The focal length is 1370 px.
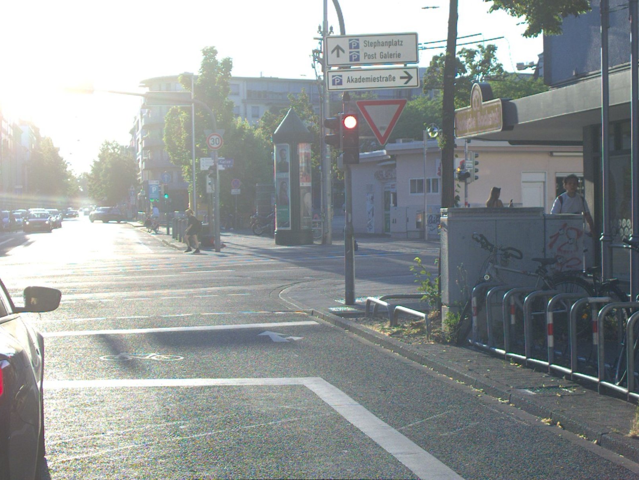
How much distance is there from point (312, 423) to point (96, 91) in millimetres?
38740

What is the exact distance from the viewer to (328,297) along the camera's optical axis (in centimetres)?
2434

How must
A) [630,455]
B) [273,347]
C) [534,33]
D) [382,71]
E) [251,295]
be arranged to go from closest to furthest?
1. [630,455]
2. [273,347]
3. [534,33]
4. [382,71]
5. [251,295]

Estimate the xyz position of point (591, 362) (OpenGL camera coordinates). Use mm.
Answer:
(2488, -1110, -12562)

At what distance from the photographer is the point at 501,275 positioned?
14.9 m

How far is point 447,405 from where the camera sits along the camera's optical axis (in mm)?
11103

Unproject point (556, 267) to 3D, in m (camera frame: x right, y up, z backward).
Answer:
(2.63, -0.30, -15.20)

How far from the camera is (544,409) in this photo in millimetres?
10541

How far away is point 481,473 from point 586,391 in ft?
11.1

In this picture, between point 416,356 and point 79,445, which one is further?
point 416,356

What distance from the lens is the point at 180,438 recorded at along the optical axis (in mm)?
9427

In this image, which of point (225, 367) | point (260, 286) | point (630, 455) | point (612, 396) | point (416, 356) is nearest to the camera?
point (630, 455)

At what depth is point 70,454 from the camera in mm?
8715

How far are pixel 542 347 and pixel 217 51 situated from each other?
47431mm

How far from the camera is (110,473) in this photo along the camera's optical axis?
26.4ft

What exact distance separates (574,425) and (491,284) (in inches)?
197

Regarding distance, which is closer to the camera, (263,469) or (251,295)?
(263,469)

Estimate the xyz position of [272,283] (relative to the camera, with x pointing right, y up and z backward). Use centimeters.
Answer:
(-100, -91, -2899)

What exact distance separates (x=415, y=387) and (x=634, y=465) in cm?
386

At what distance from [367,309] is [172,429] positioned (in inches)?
437

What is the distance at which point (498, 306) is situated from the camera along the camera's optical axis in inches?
545

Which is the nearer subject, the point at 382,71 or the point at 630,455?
the point at 630,455

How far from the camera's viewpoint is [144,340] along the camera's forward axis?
54.3 ft
